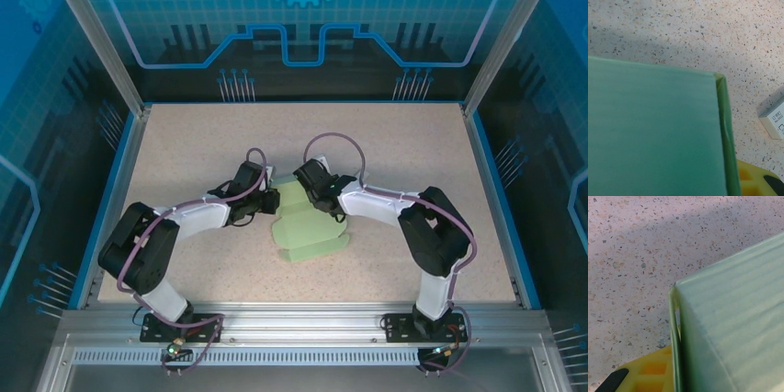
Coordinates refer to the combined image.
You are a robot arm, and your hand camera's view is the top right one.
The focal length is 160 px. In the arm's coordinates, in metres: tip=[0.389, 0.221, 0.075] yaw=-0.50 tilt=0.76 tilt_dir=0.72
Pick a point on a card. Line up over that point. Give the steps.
Card: pixel (643, 130)
Where the gripper would land: (679, 152)
Offset right in the image ≈ -0.031 m
Offset up in the image ≈ 0.014 m
Image right, in the arm's axes = (cos(yaw), sin(yaw)) = (cos(-0.50), sin(-0.50)) = (0.878, -0.479)
Image up, in the arm's axes = (-sin(yaw), cos(yaw)) = (0.479, 0.878)
Move = offset right × image right + offset up × image up = -0.031 × (0.878, -0.479) + 0.014 × (0.479, 0.878) = (-0.021, 0.027) m
Goal = tip + move = (0.389, 0.221) + (-0.021, 0.027) = (0.368, 0.248) m
Length of the move = √((-0.021)² + 0.027²) = 0.034 m
Already lined up (within 0.02 m)? 0.034 ≥ 0.02, so no
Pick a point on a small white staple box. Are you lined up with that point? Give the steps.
Small white staple box: pixel (783, 115)
Where the gripper would land: (679, 152)
Offset right in the image ≈ 0.111 m
Offset up in the image ≈ 0.036 m
Image right, in the arm's axes = (cos(yaw), sin(yaw)) = (cos(-0.50), sin(-0.50)) = (0.878, -0.479)
Image up, in the arm's axes = (-sin(yaw), cos(yaw)) = (0.479, 0.878)
Move = offset right × image right + offset up × image up = 0.111 × (0.878, -0.479) + 0.036 × (0.479, 0.878) = (0.115, -0.022) m
Goal = tip + move = (0.389, 0.221) + (0.115, -0.022) = (0.504, 0.199) m
Length of the move = √(0.115² + (-0.022)²) = 0.117 m
Lined up (within 0.02 m)? 0.117 ≥ 0.02, so no
